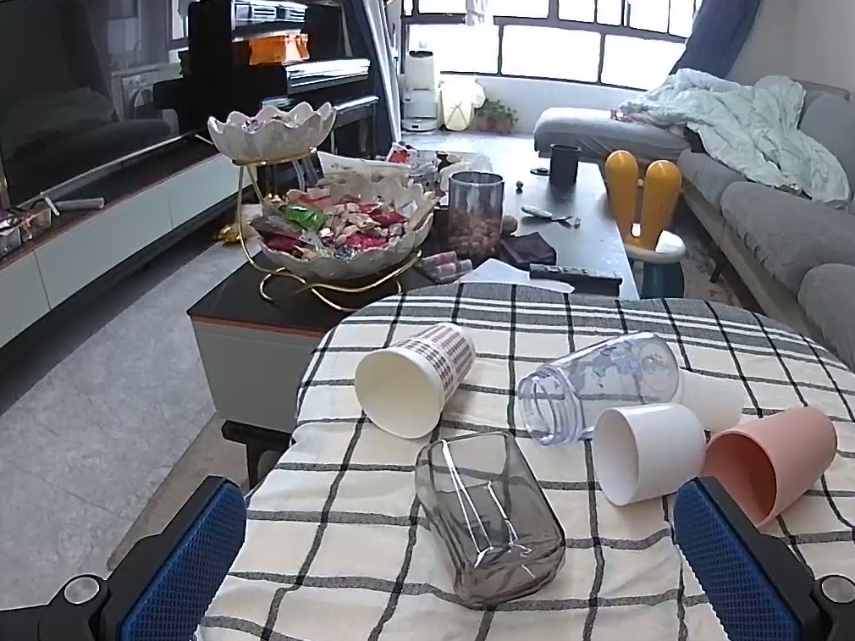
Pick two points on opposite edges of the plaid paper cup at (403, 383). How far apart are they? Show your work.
Physical size ≈ 10.0 cm
Edge pixels: (378, 426), (439, 323)
Size in the image = sqrt((439 - 378)^2 + (426 - 323)^2) = 120 px
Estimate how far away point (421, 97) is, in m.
4.533
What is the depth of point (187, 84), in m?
2.098
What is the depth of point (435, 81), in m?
4.441
